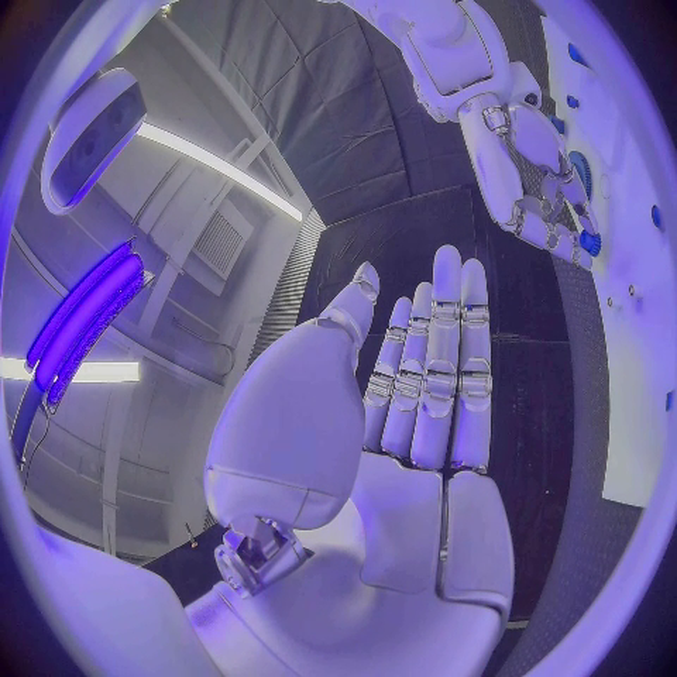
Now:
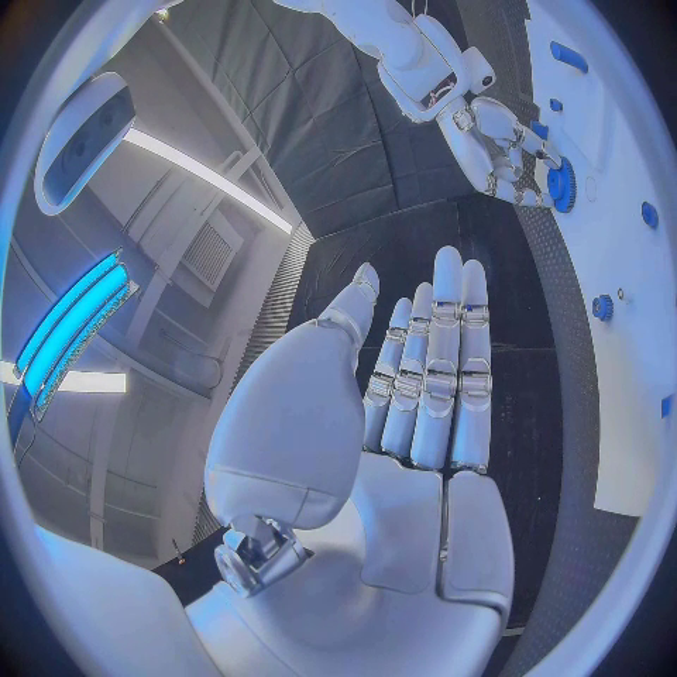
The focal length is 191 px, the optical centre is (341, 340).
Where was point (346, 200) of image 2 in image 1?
[358, 187]
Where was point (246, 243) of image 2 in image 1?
[256, 231]
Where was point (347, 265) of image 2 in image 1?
[359, 253]
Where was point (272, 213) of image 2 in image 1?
[282, 201]
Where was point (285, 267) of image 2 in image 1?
[296, 254]
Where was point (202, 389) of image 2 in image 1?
[215, 377]
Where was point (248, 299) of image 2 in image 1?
[260, 287]
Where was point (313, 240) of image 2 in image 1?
[324, 227]
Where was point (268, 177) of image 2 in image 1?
[278, 163]
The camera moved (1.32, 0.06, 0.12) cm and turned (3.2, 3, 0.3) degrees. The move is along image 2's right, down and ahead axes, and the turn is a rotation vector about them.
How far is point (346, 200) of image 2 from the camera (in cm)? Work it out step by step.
Match in image 1: (358, 187)
Lens distortion: too large to triangulate
Depth ≈ 117.3 cm
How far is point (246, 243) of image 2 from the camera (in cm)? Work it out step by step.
Match in image 1: (256, 231)
Lens distortion: too large to triangulate
Depth ≈ 195.6 cm
